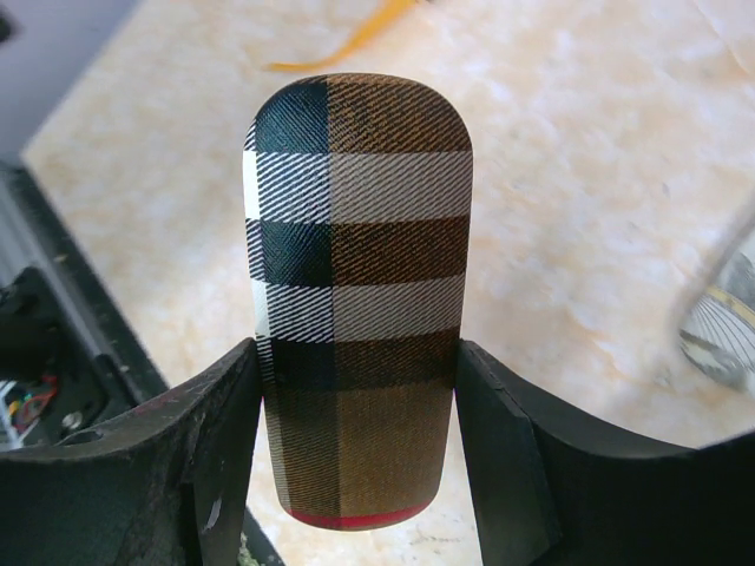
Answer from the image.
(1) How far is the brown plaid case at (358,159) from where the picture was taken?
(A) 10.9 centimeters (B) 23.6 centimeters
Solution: (A) 10.9 centimeters
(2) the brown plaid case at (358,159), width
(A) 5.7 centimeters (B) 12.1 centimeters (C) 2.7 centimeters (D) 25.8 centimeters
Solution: (A) 5.7 centimeters
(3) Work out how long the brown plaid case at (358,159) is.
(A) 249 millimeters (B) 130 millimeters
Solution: (B) 130 millimeters
